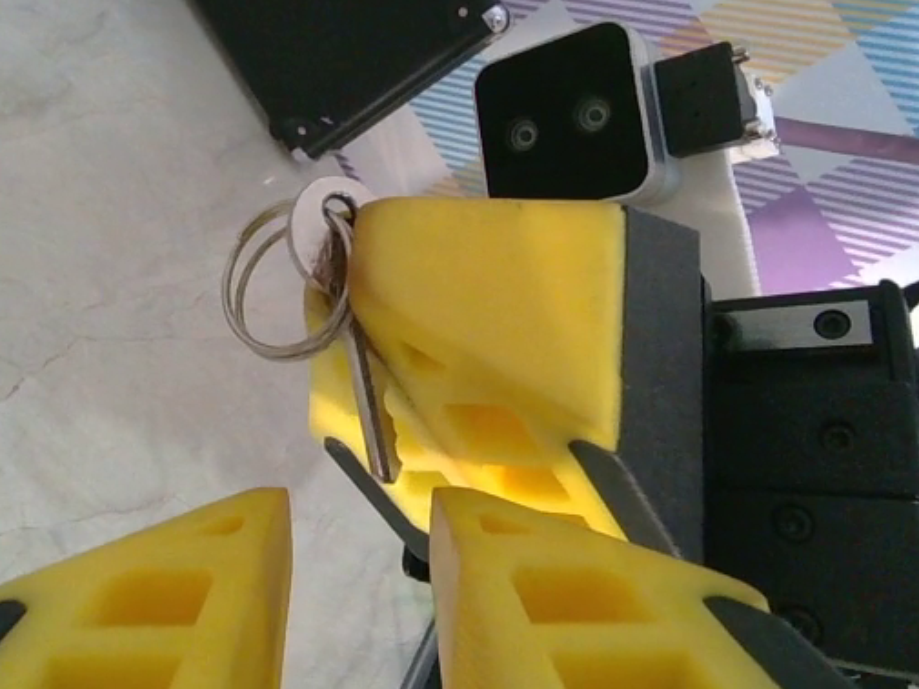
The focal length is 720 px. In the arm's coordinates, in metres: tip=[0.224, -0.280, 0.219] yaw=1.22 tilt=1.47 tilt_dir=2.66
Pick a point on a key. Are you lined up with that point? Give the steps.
Key: at (370, 409)
Where the gripper would land if lowered vertically: (361, 526)
Error right in the image ≈ -0.006 m
Error up in the image ≈ 0.012 m
Image right, in the arm's axes = (cos(yaw), sin(yaw)) = (cos(1.22), sin(1.22)) = (0.344, 0.939)
Image up, in the arm's axes = (-sin(yaw), cos(yaw)) = (-0.939, 0.344)
Move = error right × image right + error up × image up = -0.006 × (0.344, 0.939) + 0.012 × (-0.939, 0.344) = (-0.013, -0.002) m
Goal = tip + move = (0.224, -0.280) + (-0.013, -0.002) = (0.211, -0.282) m
Distance to move = √((-0.013)² + (-0.002)²) = 0.013 m
Lined up (within 0.02 m)? 0.013 < 0.02, so yes
